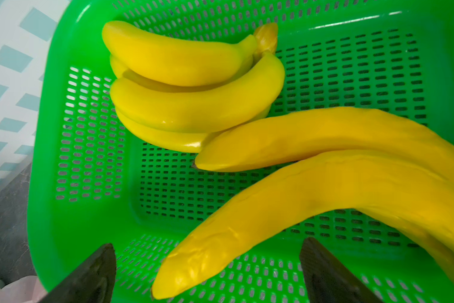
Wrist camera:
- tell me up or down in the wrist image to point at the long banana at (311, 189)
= up
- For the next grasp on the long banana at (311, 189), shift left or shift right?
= right
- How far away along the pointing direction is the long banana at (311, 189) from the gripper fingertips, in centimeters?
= 3.1
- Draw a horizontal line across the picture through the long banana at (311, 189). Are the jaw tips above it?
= no
